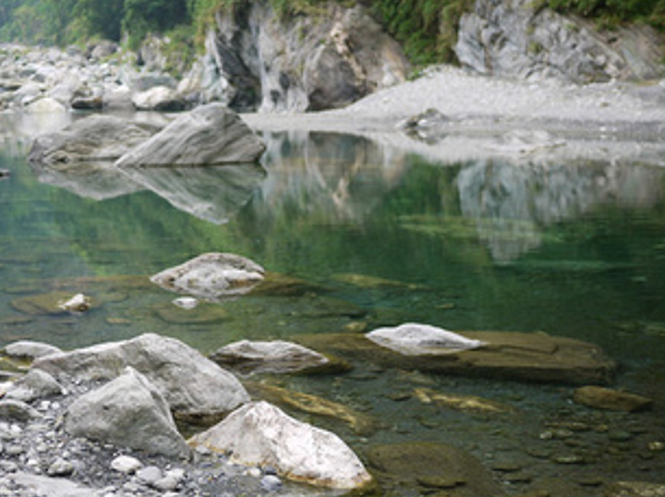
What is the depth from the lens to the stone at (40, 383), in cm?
419.9
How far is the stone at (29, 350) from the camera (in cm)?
509.4
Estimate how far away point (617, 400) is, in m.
4.305
